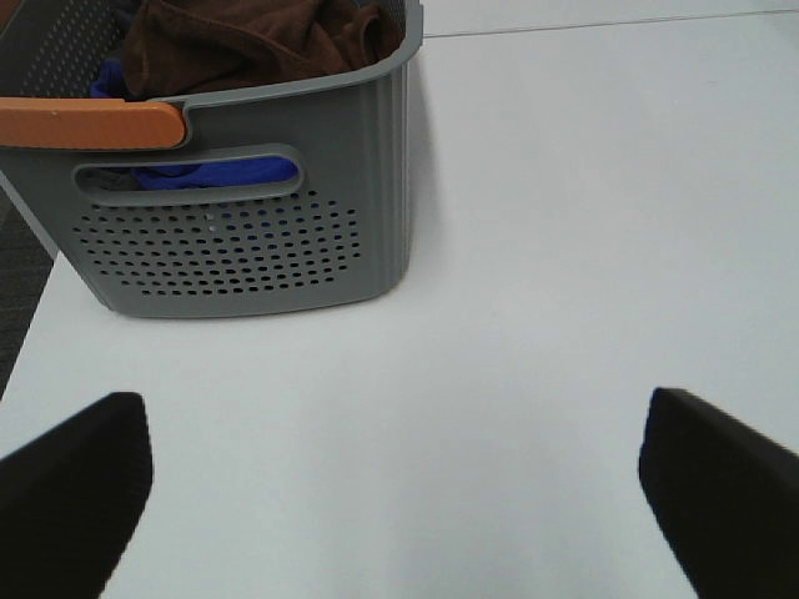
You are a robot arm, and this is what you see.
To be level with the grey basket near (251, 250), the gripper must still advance 26.0 centimetres.
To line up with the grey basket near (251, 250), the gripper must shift left.
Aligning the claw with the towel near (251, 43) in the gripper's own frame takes 9.6 centimetres to the left and 6.9 centimetres up.
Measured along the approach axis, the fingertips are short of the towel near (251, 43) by 35.9 centimetres.
